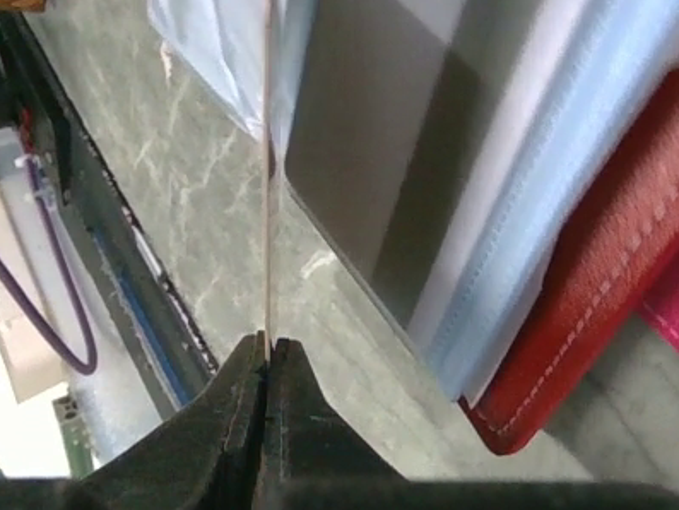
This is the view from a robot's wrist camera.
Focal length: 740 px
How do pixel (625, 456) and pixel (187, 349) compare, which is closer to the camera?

That's pixel (625, 456).

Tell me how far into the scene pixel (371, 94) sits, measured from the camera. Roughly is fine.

14 cm, roughly.

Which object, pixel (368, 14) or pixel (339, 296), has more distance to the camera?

Pixel (339, 296) is further away.

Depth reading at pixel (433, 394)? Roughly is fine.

Around 17 cm.

